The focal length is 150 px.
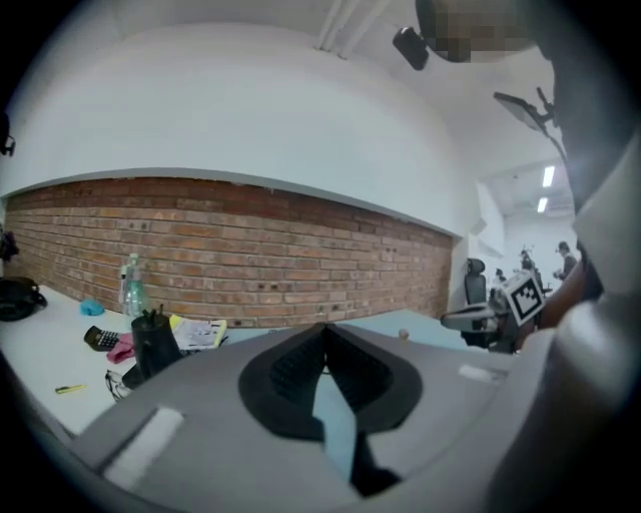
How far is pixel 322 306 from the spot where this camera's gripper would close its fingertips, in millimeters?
685

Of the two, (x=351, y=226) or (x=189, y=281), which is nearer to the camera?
(x=189, y=281)

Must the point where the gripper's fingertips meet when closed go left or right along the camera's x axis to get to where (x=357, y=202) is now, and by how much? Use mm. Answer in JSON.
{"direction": "right", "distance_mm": 172}

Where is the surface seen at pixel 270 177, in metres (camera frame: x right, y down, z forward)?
(-0.192, -0.289, 0.527)

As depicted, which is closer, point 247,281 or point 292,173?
point 292,173

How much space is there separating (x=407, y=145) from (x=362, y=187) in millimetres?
624

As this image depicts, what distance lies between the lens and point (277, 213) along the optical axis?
66.6cm

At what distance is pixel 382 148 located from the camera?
75.2 centimetres

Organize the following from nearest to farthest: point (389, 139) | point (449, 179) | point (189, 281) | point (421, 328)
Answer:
point (189, 281) < point (421, 328) < point (389, 139) < point (449, 179)

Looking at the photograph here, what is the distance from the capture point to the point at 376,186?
730mm

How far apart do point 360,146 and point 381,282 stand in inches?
31.56

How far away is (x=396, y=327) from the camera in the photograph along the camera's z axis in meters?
0.725

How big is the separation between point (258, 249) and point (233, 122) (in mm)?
556

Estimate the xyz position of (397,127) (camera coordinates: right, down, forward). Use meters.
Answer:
(0.537, -0.892, 0.820)

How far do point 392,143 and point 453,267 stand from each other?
1.424 m

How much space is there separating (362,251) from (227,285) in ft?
2.318

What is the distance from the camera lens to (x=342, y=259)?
80.3 centimetres

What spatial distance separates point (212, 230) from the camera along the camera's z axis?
21.79 inches

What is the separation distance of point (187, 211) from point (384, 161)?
102.0cm

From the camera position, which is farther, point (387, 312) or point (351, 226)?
point (387, 312)

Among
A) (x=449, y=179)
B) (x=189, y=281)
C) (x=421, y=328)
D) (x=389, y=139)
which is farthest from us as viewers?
(x=449, y=179)

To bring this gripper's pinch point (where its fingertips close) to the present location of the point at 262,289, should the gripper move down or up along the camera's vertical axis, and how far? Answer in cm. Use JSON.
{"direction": "down", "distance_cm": 10.6}

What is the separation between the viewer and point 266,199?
64.4cm

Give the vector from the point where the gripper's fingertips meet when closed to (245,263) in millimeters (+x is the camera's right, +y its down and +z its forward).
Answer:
(-333, -12, 503)

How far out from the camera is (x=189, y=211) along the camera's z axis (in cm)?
50.8

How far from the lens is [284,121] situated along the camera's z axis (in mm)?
532

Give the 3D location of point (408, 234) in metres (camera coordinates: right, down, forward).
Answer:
(0.644, -0.138, 1.029)
